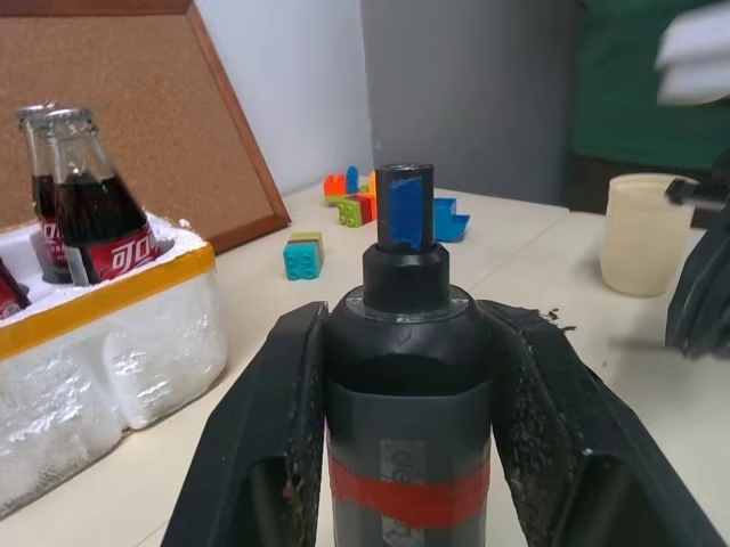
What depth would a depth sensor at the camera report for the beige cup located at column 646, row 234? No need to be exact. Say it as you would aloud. Three hundred thirty-seven millimetres.
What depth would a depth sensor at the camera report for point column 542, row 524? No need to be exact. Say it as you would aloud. Sixty-seven millimetres.
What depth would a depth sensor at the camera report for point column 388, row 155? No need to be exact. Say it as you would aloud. Eight hundred eighty millimetres.
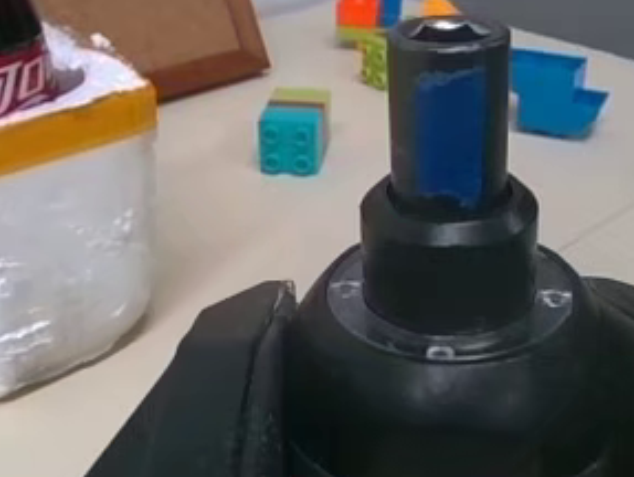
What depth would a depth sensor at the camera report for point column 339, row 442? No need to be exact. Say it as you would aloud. Eighty millimetres.
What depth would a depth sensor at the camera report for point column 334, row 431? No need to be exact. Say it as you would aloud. Eighty millimetres.
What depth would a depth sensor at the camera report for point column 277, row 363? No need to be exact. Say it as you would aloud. Eighty-four millimetres.
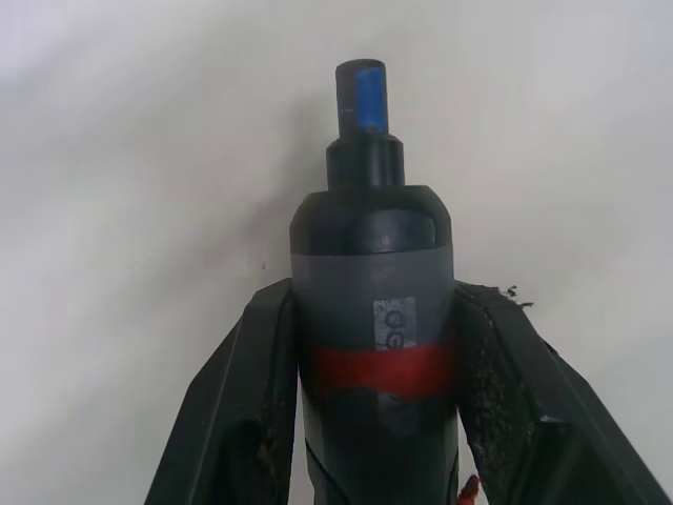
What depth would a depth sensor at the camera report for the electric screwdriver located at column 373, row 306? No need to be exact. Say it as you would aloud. Seventy-six millimetres.
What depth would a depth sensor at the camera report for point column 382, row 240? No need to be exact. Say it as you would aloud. Seventy-six millimetres.
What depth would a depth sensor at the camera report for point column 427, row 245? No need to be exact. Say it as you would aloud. Seventy-eight millimetres.
